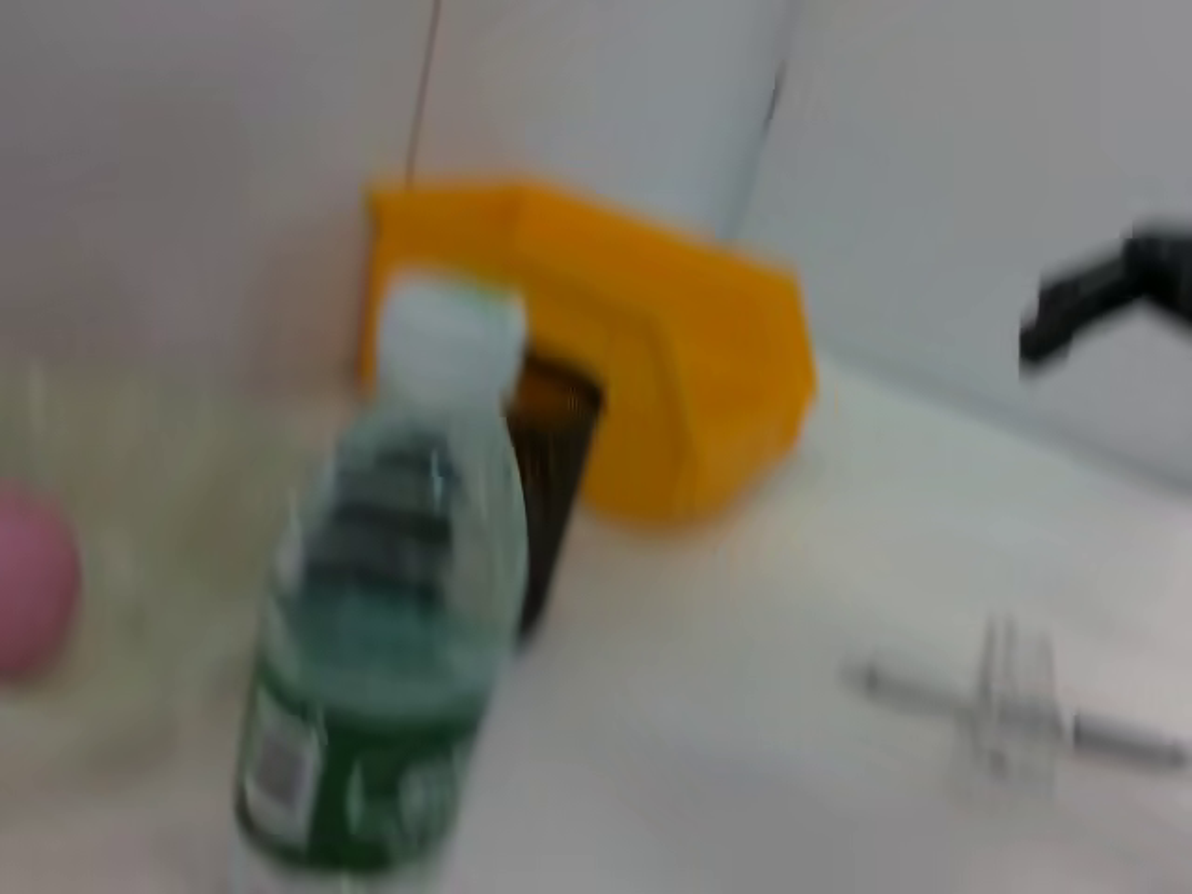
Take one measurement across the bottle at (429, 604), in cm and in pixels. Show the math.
True size ≈ 5.8 cm
Endpoints: (276, 573), (517, 622)
Size in pixels = √((517 − 276)² + (622 − 573)²) = 246 px
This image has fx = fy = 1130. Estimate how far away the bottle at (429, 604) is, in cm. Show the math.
Distance = focal length × true size / size in pixels = 1130 × 5.8 / 246 = 26.6 cm
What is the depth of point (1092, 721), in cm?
49.0
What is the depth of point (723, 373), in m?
0.622
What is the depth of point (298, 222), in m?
0.546
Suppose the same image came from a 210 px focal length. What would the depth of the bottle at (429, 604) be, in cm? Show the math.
Distance = focal length × true size / size in pixels = 210 × 5.8 / 246 = 5.0 cm
